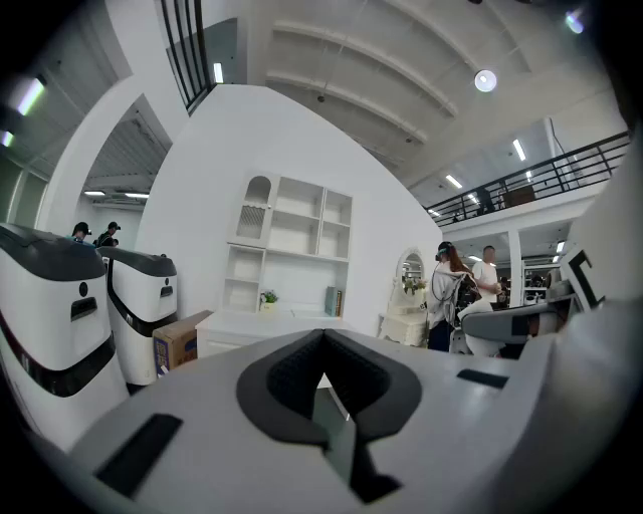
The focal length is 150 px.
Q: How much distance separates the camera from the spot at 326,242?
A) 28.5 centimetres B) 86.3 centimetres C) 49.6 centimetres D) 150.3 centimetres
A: D
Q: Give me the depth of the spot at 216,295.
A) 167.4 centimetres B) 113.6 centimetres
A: B
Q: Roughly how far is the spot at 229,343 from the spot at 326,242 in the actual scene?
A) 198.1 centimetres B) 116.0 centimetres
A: B
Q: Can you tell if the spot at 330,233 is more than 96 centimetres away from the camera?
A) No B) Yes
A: B
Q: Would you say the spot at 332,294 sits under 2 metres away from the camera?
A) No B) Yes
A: B
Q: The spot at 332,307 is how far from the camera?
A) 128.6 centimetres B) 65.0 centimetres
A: A
